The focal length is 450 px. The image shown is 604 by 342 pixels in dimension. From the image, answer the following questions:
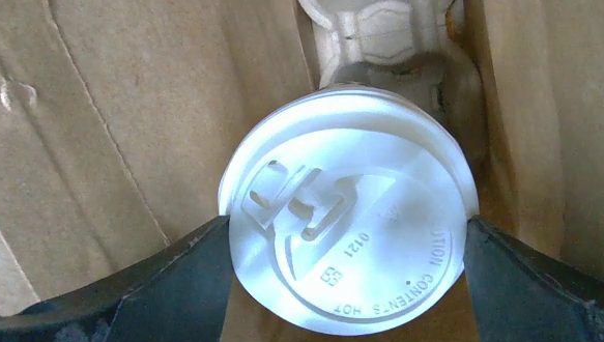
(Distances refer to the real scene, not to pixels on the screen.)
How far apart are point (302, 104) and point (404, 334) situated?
0.305ft

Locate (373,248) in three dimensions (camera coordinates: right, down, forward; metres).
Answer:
(0.023, 0.025, 0.143)

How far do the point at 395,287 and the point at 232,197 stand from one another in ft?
0.20

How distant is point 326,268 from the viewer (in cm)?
14.8

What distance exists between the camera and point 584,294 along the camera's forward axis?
7.2 centimetres

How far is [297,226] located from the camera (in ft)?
0.47

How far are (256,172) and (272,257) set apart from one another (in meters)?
0.04

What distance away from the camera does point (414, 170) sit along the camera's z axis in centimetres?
13.2

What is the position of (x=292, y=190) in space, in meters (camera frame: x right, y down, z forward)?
(-0.003, 0.006, 0.139)

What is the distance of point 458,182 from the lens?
0.439 feet

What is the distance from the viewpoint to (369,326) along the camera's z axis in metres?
0.15

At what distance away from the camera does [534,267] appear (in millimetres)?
89

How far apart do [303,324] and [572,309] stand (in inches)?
3.93

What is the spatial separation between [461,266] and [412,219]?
0.02 meters

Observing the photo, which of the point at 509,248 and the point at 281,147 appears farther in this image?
the point at 281,147

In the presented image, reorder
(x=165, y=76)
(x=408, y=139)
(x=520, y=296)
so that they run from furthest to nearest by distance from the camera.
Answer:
(x=165, y=76), (x=408, y=139), (x=520, y=296)

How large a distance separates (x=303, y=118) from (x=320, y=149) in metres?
0.01

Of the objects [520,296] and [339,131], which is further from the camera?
[339,131]

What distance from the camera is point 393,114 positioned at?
0.13 m

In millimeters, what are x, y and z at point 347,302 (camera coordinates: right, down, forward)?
(16, 44, 150)

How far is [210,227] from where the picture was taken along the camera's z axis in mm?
132

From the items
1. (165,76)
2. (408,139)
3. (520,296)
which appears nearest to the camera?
(520,296)

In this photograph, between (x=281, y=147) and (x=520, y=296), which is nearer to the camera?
(x=520, y=296)
